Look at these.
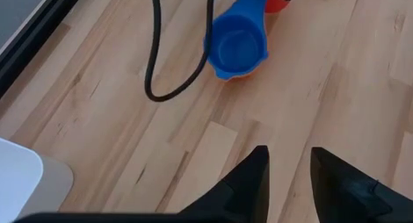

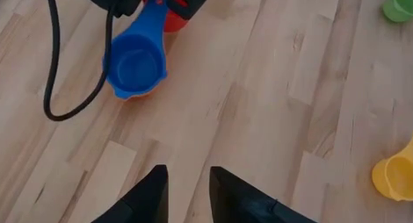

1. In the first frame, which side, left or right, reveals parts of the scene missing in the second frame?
left
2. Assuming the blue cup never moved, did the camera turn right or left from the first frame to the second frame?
right
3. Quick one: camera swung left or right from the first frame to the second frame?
right
